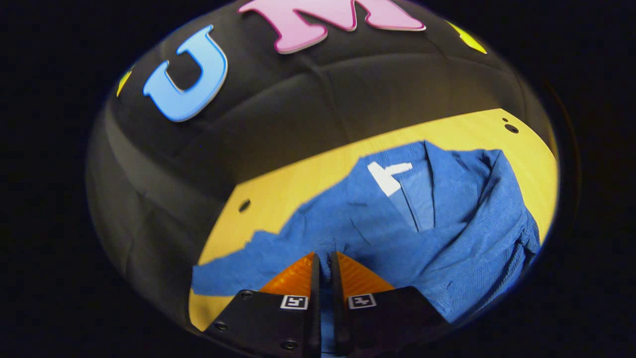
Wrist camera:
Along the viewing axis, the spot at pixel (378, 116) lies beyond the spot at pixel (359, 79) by 0.08 m.
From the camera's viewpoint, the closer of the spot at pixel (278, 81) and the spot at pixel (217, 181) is the spot at pixel (278, 81).
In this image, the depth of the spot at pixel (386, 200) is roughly 0.25 m.
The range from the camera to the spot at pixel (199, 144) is 0.37 m.
